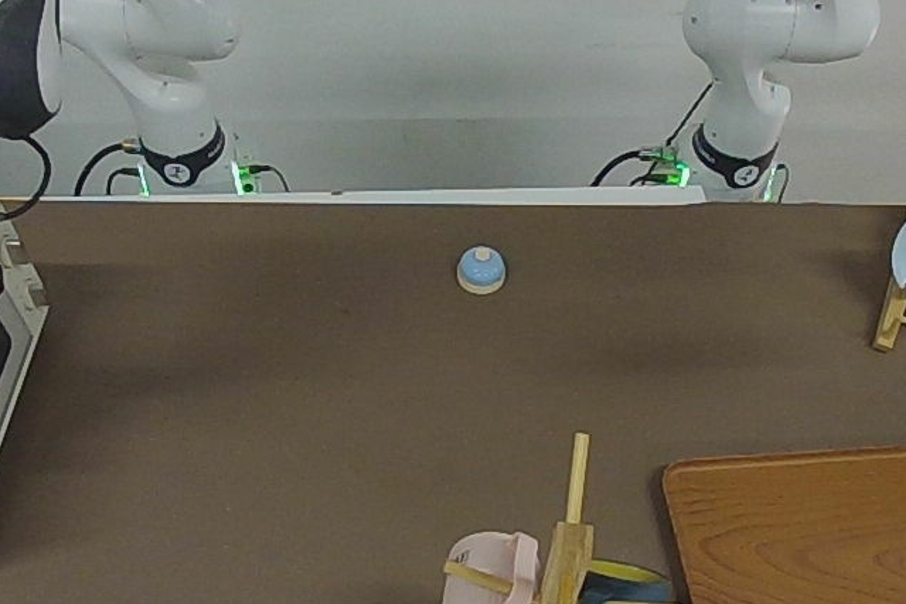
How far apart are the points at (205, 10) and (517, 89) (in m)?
0.896
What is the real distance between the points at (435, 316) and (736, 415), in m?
0.393
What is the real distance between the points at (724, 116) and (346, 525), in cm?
80.0
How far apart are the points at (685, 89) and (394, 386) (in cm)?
113.7
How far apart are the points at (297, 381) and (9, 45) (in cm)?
51.6
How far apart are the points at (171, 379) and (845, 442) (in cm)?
80.6
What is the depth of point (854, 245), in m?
1.208
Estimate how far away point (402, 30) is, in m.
1.708
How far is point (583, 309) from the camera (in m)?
1.138
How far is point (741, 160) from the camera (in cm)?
129.1
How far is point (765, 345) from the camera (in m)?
1.102
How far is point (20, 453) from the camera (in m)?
0.995
